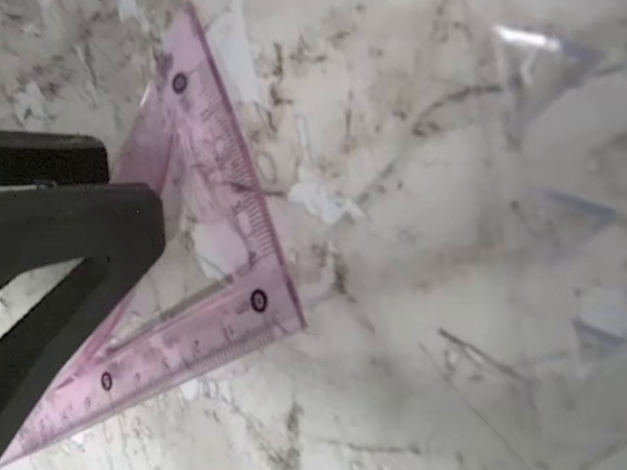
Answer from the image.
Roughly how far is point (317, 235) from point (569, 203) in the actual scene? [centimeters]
roughly 4.3 centimetres
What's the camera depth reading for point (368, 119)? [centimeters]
roughly 12.2 centimetres
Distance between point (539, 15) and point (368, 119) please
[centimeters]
roughly 3.0 centimetres
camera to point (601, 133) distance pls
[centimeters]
roughly 10.8 centimetres
